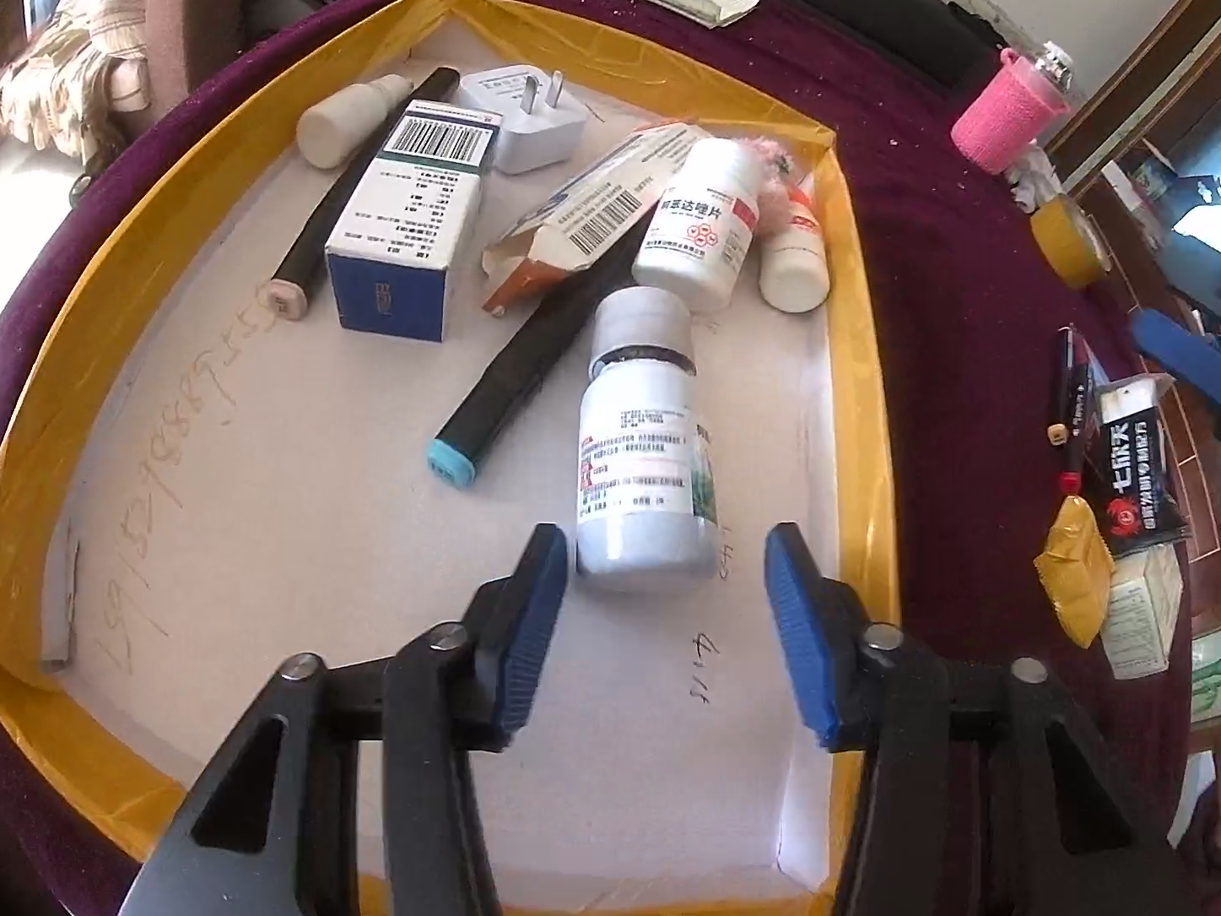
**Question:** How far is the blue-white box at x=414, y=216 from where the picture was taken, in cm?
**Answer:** 12.0 cm

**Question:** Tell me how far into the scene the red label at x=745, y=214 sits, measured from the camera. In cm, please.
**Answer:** 16.2 cm

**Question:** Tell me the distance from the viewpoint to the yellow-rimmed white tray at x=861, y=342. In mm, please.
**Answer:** 166 mm

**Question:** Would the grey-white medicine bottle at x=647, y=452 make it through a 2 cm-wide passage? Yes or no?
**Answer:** no

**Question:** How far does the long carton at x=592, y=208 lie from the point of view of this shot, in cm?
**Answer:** 15.5 cm

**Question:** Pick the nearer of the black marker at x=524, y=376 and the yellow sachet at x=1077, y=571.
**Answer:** the black marker

